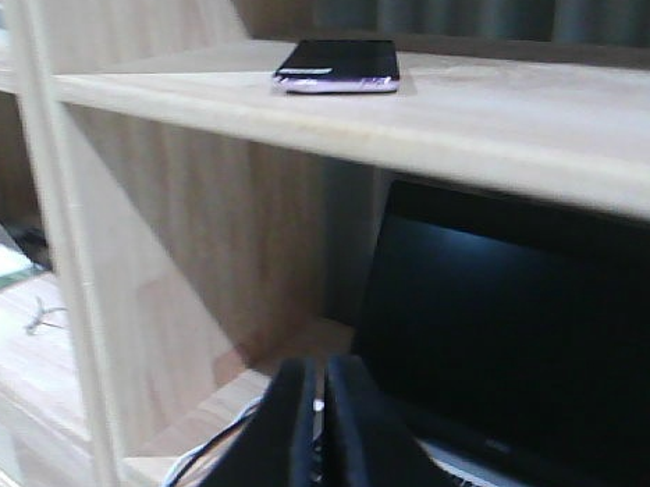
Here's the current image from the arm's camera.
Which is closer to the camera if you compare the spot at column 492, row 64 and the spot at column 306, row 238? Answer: The spot at column 492, row 64
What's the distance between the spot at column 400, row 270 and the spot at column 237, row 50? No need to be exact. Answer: Around 24 centimeters
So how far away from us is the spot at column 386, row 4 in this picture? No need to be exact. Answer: Around 68 centimeters
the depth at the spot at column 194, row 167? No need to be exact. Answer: Around 59 centimeters
